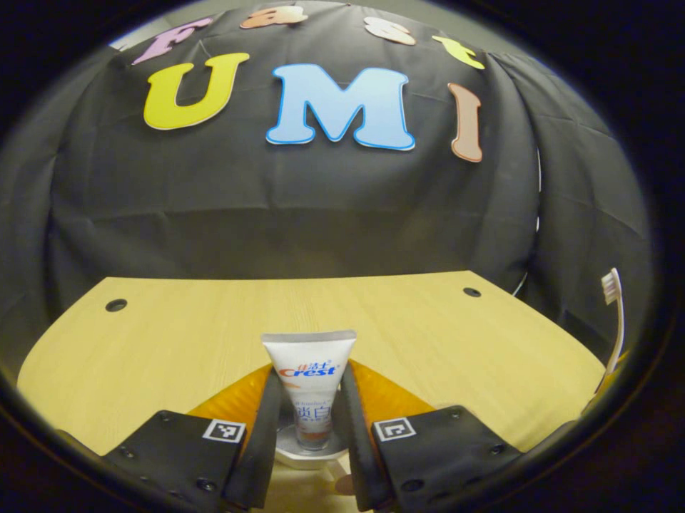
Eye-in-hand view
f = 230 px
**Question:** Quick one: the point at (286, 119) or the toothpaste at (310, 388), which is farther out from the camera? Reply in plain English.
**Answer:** I think the point at (286, 119).

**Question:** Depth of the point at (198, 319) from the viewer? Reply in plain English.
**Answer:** I'd say 35.4cm.

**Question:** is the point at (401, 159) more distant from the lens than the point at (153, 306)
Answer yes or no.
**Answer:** Yes

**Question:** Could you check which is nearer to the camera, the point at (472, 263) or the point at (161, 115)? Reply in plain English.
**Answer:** It looks like the point at (161, 115) is nearer.

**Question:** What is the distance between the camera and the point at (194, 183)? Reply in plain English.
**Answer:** Approximately 46.6cm.

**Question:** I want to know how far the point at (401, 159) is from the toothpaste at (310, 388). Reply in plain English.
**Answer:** Just about 62.7cm.

